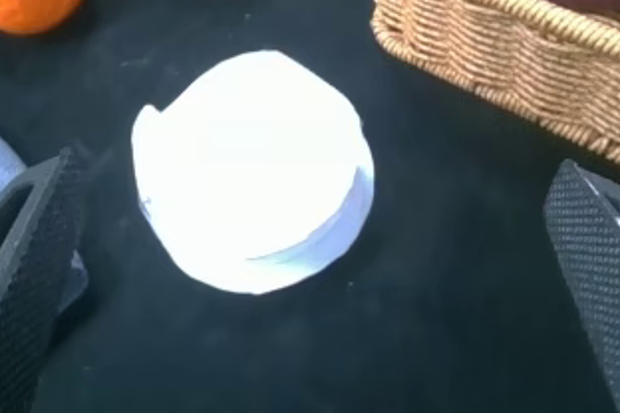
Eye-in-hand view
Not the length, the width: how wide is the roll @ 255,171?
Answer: 10.0 cm.
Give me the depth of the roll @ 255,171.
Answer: 27.1 cm.
